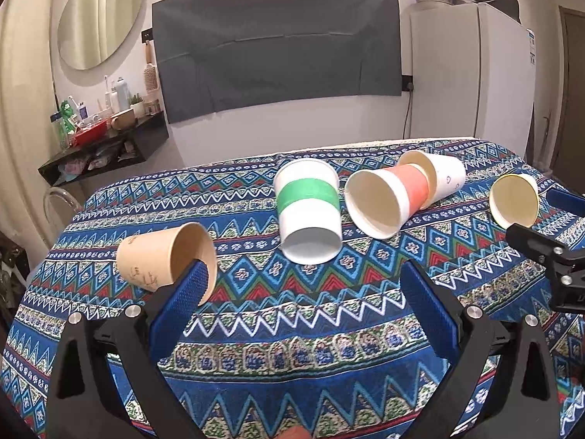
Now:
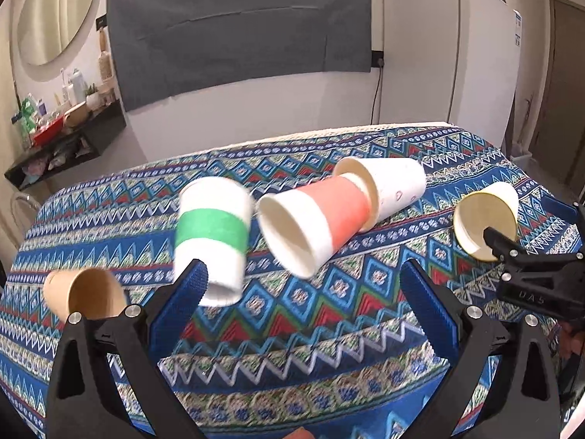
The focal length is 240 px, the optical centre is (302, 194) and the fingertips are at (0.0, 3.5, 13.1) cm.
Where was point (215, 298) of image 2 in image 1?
[313, 257]
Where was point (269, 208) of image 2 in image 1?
[357, 184]
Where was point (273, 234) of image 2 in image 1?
[356, 209]
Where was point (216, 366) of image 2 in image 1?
[320, 311]
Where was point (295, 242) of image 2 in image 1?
[375, 214]
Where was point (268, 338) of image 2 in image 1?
[363, 285]
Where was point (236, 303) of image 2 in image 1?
[330, 262]
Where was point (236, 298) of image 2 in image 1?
[331, 257]
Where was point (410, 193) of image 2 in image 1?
[455, 180]
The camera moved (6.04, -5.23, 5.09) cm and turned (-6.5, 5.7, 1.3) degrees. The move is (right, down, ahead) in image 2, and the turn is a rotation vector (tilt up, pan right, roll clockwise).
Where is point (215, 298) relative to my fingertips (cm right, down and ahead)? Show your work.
In image 1: (313, 257)
Lens distortion: too large to triangulate
Depth ≈ 17.3 cm
Right of the camera ≈ -7.1 cm
Down from the camera ≈ 8.4 cm
From the fingertips = (right, down, depth) - fingertips = (-7.1, 8.4, 17.3) - (0.0, 3.5, 13.1) = (-7.1, 4.9, 4.2) cm
Between the fingers? no
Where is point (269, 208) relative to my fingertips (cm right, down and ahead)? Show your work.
In image 1: (357, 184)
Lens distortion: small
With the camera's turn undone = (357, 184) rotated by (6.5, -5.7, -1.3) degrees = (332, 156)
Shift in x = 332 - 269 = 63 px
Pixels from centre = 332 - 302 = 30 px
Depth = (focal length · move right - pixels from centre · move ahead) / shift = (240 · 6.04 - 30 · 5.09) / 63 = (1449.6 - 152.7) / 63 = 1296.9 / 63 = 20.6 cm
Right of the camera = (x - centre x) · depth / focal length = (269 - 302) · 20.6 / 240 = -2.8 cm
Down from the camera = (y - centre y) · depth / focal length = (208 - 194) · 20.6 / 240 = 1.2 cm
From the fingertips = (right, down, depth) - fingertips = (-2.8, 1.2, 20.6) - (0.0, 3.5, 13.1) = (-2.8, -2.3, 7.5) cm
Between the fingers? no
